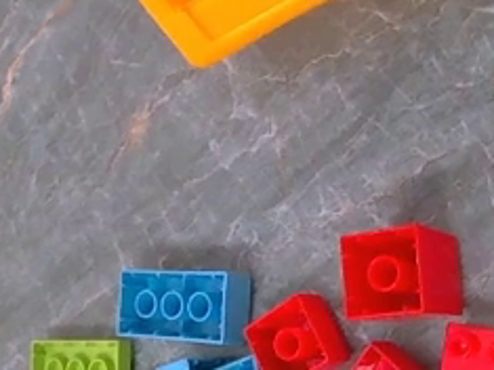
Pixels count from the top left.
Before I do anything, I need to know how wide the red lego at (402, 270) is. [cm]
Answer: 5 cm
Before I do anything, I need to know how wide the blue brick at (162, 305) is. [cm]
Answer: 3 cm
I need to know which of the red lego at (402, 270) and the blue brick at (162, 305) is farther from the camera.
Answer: the blue brick
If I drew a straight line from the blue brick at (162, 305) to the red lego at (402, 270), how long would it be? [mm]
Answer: 129 mm
